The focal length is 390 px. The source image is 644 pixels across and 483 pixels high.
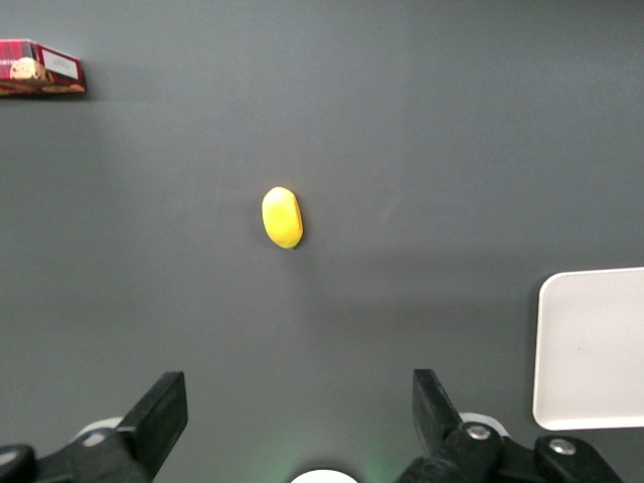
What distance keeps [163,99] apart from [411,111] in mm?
332

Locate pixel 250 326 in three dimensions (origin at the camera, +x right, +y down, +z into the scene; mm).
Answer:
(-116, 123, 604)

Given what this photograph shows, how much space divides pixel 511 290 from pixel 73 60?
675mm

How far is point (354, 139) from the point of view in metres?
0.53

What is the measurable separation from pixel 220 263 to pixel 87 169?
229 millimetres

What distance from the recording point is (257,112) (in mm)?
524

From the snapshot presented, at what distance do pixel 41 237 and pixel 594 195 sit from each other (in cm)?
79.9

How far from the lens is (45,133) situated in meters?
0.54

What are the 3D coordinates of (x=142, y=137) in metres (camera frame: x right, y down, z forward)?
(-0.252, -0.151, 0.536)

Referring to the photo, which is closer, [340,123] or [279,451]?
[340,123]

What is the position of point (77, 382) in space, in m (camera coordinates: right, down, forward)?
(-0.408, 0.225, 0.640)

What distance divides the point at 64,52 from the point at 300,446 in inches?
26.86

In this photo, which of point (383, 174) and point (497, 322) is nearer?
point (383, 174)

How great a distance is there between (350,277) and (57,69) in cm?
45.8

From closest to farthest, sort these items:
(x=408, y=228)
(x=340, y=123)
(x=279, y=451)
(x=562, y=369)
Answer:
(x=340, y=123) < (x=408, y=228) < (x=562, y=369) < (x=279, y=451)

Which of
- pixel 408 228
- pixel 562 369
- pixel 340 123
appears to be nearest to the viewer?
pixel 340 123

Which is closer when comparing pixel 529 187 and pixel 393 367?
pixel 529 187

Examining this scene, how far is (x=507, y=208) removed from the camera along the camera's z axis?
21.50 inches

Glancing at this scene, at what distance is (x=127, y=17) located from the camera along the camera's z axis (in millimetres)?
499

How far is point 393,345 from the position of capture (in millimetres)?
605

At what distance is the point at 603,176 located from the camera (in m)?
0.53

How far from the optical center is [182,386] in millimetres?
147

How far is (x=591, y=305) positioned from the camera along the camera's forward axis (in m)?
0.58
